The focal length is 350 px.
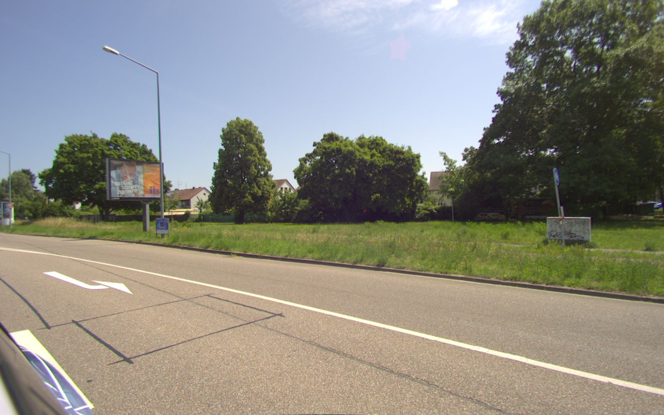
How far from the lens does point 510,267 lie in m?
8.32

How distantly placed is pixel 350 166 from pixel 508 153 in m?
14.8

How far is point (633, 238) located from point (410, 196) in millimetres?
23284

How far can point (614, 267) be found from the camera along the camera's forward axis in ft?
22.8

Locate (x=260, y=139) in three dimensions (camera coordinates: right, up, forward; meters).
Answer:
(-9.76, 9.54, 50.45)

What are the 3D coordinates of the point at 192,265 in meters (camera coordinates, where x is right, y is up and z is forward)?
(-4.31, -1.86, 11.10)

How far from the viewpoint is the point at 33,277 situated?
899 cm

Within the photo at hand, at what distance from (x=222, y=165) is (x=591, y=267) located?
4544 centimetres

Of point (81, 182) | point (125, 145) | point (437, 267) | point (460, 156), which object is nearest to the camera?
point (437, 267)

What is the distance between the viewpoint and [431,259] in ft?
30.3

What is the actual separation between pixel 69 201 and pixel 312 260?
64.5 meters

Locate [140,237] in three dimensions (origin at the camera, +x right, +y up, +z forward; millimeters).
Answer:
(-11775, -1904, 21798)

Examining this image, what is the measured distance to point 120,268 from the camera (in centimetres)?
1036

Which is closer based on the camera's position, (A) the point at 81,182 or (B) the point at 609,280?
(B) the point at 609,280

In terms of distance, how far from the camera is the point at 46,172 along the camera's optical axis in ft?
180

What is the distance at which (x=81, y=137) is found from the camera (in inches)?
2288

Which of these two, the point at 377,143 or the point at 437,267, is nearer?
the point at 437,267

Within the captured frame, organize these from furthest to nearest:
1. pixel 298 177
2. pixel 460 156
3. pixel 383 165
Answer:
1. pixel 298 177
2. pixel 383 165
3. pixel 460 156

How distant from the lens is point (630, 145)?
2868 cm

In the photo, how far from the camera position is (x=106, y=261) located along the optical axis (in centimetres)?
1232

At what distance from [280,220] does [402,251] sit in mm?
43968

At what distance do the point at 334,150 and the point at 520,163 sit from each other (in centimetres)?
1771

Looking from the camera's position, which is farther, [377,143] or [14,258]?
[377,143]
